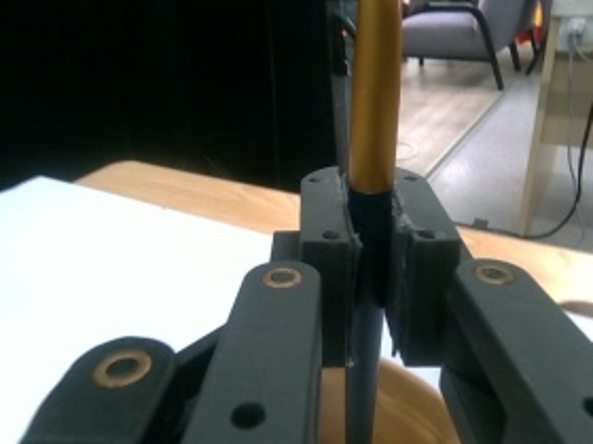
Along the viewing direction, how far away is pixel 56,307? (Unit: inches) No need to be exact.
It's roughly 13in from the lens.
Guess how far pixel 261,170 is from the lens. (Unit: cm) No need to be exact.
Estimated at 146cm.
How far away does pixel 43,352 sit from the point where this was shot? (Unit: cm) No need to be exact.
Around 29cm.
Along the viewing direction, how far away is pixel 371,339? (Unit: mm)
I'd say 101mm.
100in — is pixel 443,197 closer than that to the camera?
yep
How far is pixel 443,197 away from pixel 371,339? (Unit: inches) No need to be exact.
About 69in.
